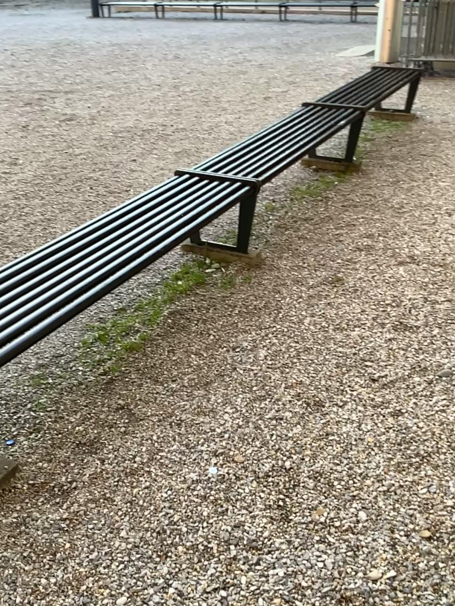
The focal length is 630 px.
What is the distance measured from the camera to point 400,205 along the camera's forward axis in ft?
14.7

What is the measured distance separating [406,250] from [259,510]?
2.26m

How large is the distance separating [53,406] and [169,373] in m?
0.50

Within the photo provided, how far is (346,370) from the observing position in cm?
273

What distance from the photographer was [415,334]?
298 centimetres

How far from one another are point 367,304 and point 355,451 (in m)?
1.12

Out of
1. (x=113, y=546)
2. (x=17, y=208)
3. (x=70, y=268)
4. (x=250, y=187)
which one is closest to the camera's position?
(x=113, y=546)

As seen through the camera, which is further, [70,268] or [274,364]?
[274,364]

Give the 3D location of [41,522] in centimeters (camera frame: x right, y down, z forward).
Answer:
(-59, 70, 202)

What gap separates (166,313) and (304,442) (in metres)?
1.16

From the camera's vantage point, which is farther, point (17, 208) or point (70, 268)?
point (17, 208)

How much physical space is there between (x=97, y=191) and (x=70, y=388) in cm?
240

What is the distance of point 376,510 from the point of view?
2.03 m

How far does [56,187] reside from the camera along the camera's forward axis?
187 inches

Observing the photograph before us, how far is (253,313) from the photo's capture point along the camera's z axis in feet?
10.4

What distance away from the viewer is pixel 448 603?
1.74 m

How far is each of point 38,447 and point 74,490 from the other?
279mm

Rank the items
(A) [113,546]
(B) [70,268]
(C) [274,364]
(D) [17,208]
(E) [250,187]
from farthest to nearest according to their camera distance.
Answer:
(D) [17,208]
(E) [250,187]
(C) [274,364]
(B) [70,268]
(A) [113,546]

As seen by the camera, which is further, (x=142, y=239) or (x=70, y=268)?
(x=142, y=239)

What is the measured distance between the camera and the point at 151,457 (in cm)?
227

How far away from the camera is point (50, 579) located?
1.82 meters

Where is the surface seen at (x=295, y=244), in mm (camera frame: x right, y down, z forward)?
(426, -365, 3952)

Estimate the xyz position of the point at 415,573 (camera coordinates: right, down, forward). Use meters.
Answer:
(0.54, 0.78, 1.82)
